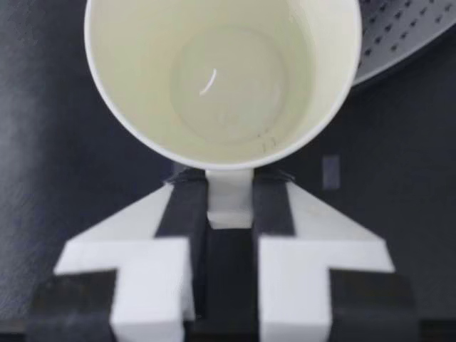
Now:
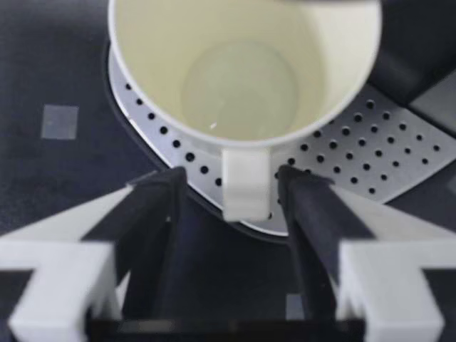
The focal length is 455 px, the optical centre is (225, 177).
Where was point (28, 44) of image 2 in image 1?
out of view
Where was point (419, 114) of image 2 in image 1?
out of view
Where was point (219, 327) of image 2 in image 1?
on the gripper
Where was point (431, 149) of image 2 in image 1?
[442, 12]
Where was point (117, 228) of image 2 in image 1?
on the gripper
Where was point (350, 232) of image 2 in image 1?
on the gripper
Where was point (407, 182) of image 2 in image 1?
[423, 40]
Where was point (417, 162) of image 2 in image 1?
[431, 23]
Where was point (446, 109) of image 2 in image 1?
out of view
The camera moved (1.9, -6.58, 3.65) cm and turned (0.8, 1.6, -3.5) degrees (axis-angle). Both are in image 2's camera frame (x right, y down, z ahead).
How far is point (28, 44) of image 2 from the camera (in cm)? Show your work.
In image 1: out of view, so can't triangulate
Estimated depth ≈ 25.2 cm
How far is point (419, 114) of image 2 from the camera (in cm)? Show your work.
In image 1: out of view, so can't triangulate
Estimated depth ≈ 21.3 cm
